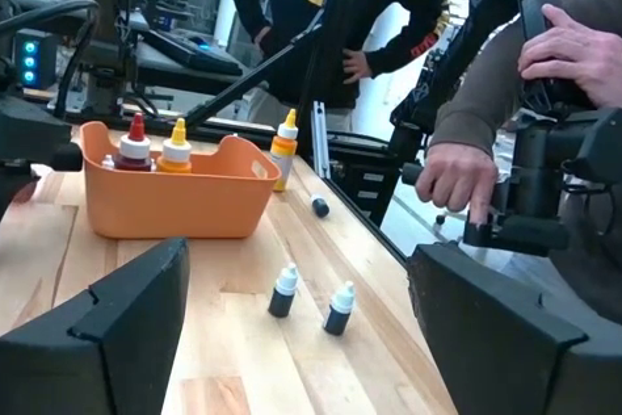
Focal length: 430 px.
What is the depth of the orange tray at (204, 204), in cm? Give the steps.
Actual size ≈ 18.6 cm
Edges: (85, 180), (274, 180)
Size in the image = 274 - 85 = 189 px
Depth = focal length × actual size / size in the image = 430 × 18.6 / 189 = 42.3 cm
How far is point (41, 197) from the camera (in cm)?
47.0
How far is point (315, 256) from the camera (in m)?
0.487
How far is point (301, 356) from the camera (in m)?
0.346
